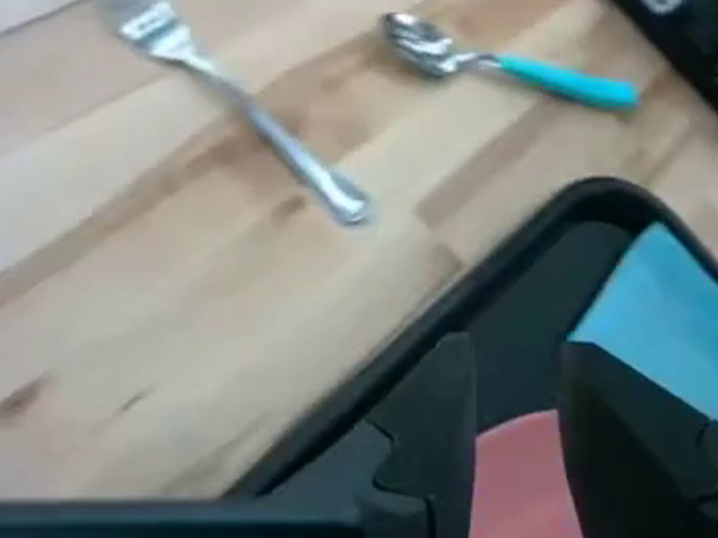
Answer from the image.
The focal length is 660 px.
In the comparison between the spot at pixel (183, 201) and the spot at pixel (502, 150), the closer to the camera is the spot at pixel (183, 201).
Of the spot at pixel (133, 363) and the spot at pixel (674, 273), the camera is farther from the spot at pixel (674, 273).
The camera is separated from the spot at pixel (383, 201) by 36.4 cm.
Out of the spot at pixel (97, 68) and the spot at pixel (616, 187), closest to the camera is the spot at pixel (97, 68).
In the real scene, the spot at pixel (502, 150) and the spot at pixel (383, 201) are separated by 9.3 cm, point to point.
